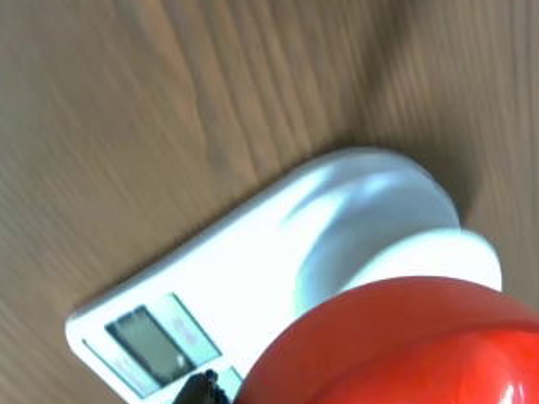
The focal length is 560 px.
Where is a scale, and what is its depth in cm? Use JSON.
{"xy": [352, 224], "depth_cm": 27.6}
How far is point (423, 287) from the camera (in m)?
0.09
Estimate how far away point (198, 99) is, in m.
0.27
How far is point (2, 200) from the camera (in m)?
0.25
